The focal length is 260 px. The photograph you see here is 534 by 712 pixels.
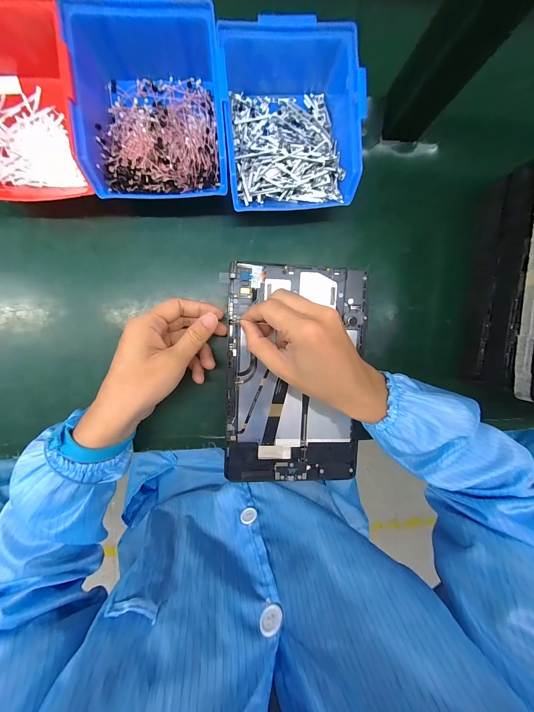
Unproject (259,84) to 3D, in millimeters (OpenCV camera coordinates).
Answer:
(-8, -282, 270)

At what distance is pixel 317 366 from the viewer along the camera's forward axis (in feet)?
0.71

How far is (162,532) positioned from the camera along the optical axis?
0.32 metres

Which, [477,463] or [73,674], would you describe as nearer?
[73,674]

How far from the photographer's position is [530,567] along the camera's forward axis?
210 mm

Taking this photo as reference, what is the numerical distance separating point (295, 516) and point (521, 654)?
191 mm

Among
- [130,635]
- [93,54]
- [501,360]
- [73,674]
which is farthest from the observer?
[501,360]

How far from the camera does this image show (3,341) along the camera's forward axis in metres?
0.28

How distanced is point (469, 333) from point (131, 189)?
0.41 meters

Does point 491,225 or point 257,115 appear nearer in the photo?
point 257,115

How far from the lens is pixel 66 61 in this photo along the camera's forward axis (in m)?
0.20

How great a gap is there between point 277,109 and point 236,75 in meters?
0.05

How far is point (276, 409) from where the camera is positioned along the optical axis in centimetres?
29.0

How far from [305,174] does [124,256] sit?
211 millimetres

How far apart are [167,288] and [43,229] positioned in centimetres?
14.2

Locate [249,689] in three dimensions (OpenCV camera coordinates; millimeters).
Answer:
(-12, 226, 171)

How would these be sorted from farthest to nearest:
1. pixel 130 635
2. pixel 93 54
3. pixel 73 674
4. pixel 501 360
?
pixel 501 360 → pixel 93 54 → pixel 130 635 → pixel 73 674

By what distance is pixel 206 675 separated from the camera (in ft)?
0.58

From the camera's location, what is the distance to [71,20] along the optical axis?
204mm

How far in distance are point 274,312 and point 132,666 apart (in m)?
0.29

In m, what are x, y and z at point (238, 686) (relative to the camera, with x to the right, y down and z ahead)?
(-0.020, 0.226, 0.173)

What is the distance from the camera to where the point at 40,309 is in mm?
272

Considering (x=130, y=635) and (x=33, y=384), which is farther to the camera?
(x=33, y=384)
